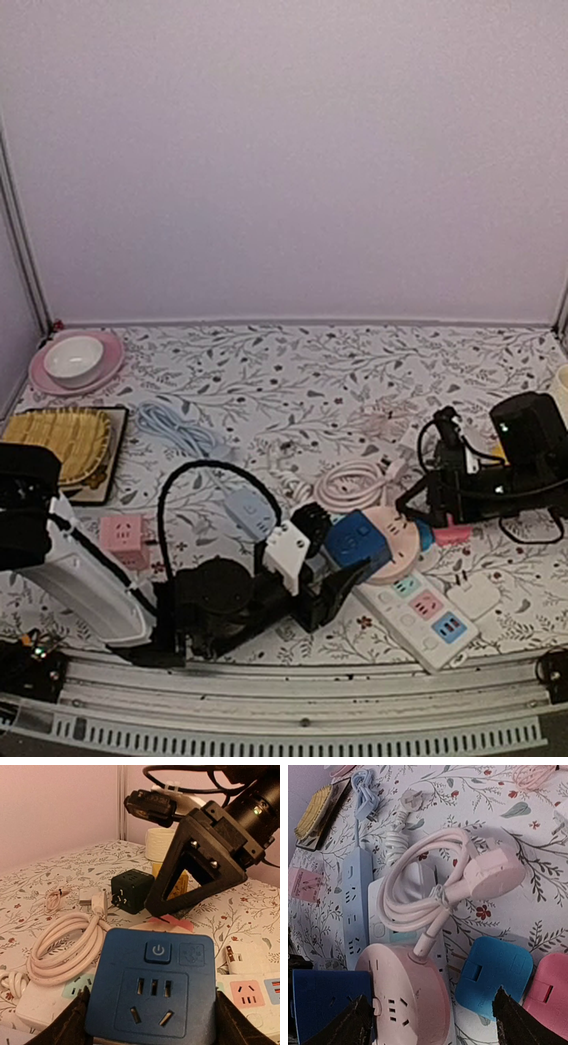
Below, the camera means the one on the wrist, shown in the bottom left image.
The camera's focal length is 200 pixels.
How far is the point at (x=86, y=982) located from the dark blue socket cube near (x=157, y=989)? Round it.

Approx. 12 centimetres.

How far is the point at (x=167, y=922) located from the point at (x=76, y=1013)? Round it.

Approx. 23 centimetres.

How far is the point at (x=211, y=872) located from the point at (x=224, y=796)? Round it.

Approx. 49 centimetres.

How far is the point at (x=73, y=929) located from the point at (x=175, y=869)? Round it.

Approx. 18 centimetres.

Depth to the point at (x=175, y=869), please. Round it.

Approx. 15 centimetres.

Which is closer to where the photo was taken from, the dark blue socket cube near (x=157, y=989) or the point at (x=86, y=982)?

The dark blue socket cube near (x=157, y=989).

